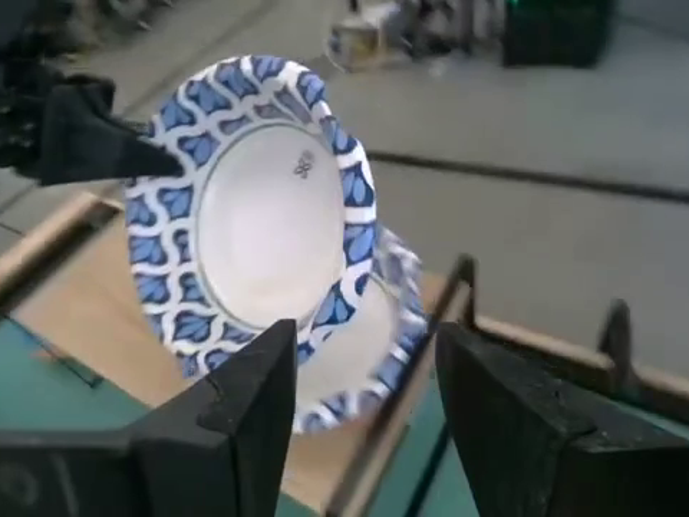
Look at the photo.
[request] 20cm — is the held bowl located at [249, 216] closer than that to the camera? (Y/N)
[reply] N
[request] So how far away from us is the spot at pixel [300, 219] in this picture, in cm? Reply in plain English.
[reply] About 29.5cm from the camera.
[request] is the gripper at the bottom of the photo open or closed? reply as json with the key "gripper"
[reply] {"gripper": "open"}
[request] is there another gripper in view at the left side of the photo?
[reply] yes, there is
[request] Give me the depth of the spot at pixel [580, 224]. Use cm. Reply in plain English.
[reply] Roughly 160.6cm from the viewpoint.
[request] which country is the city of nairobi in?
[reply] kenya
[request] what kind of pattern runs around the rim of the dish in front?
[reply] blue petal or leaf shapes
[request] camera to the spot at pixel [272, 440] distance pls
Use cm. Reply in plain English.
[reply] 8.2cm or so.
